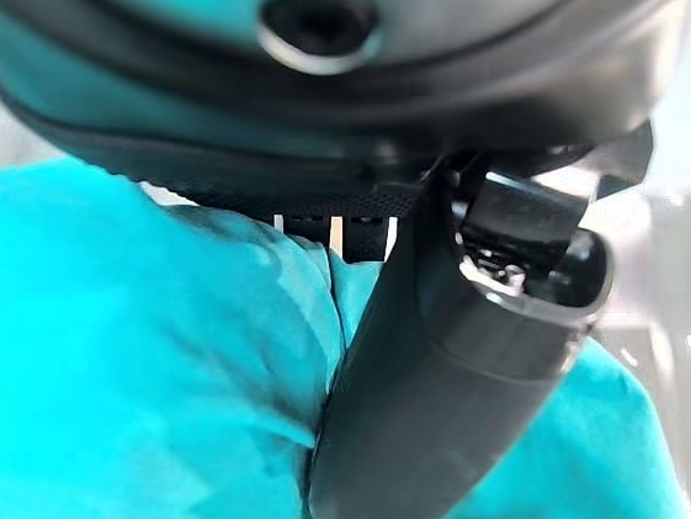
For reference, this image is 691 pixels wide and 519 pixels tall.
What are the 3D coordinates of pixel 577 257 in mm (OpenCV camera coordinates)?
(41, 0, 66)

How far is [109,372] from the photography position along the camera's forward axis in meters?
0.077

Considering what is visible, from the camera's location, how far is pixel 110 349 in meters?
0.078

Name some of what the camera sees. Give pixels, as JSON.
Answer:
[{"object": "teal cloth", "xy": [110, 386]}]

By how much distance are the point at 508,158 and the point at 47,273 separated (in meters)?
0.093

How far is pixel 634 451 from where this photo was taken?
8.8 centimetres

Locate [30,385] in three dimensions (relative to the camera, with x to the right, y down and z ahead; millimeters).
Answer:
(-62, 25, 72)

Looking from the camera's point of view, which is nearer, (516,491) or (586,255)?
(586,255)

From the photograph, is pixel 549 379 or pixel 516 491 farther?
pixel 516 491

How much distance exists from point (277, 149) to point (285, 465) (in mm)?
63

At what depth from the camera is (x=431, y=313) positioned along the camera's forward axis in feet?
0.200

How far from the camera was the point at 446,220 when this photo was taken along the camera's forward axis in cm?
6.1

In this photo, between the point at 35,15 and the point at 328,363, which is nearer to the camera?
the point at 35,15

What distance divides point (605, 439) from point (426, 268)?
7.4 centimetres

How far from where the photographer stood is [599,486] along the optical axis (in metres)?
0.087

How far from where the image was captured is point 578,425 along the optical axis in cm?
9.2

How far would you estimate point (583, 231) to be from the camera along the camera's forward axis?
0.226ft

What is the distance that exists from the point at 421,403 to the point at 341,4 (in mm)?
62
